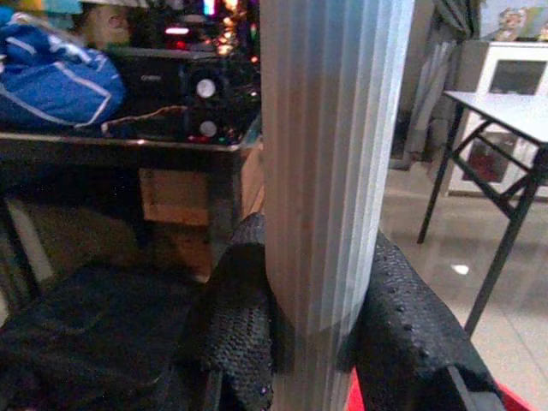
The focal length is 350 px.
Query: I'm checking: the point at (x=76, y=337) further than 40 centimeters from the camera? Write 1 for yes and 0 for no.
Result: 1
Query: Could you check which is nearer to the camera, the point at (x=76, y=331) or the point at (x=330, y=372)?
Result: the point at (x=330, y=372)
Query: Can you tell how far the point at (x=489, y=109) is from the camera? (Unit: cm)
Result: roughly 116 centimeters
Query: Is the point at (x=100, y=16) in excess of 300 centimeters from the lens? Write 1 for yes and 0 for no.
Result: 0
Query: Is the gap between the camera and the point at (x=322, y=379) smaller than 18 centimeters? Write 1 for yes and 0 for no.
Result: 1
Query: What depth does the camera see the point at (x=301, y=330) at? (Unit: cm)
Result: roughly 7 centimeters
